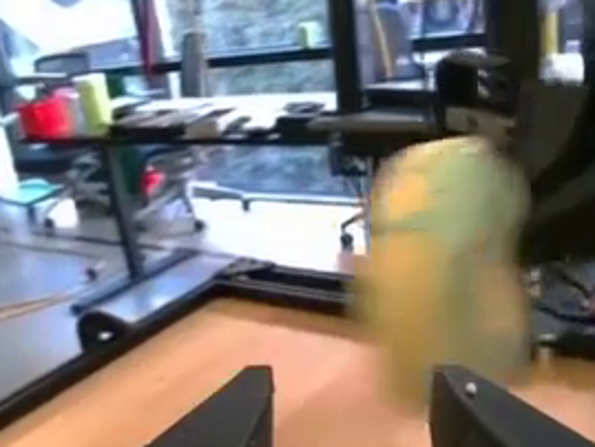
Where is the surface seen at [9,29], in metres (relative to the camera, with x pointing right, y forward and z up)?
(-2.077, 5.187, 1.386)

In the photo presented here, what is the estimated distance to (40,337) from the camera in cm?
334.3

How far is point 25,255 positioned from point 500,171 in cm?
472.0

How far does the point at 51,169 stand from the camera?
17.984ft

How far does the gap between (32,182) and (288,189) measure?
7.251 ft

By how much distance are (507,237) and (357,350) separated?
54.3cm

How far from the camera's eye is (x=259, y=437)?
0.285ft

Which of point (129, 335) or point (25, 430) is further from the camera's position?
point (129, 335)

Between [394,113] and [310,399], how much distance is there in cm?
69.3

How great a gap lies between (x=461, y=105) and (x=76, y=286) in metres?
3.872

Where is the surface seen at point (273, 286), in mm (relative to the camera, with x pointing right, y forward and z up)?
(-33, 922, -82)

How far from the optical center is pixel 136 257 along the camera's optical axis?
4.087m

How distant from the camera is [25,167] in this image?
5.562 metres

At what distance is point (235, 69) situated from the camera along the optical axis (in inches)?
174.20

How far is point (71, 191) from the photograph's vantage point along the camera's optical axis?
535.6cm

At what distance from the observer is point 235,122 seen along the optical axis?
8.486 ft

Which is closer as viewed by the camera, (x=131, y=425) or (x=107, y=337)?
(x=131, y=425)

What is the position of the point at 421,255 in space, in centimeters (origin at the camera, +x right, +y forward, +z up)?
(3.4, 20.0, -0.9)

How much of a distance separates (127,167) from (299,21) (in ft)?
4.155

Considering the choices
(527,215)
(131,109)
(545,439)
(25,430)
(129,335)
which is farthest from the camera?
(131,109)

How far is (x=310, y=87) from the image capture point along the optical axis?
13.806 ft

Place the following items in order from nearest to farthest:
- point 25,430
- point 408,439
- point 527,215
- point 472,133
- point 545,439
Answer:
point 545,439
point 527,215
point 472,133
point 408,439
point 25,430

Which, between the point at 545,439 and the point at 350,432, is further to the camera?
the point at 350,432
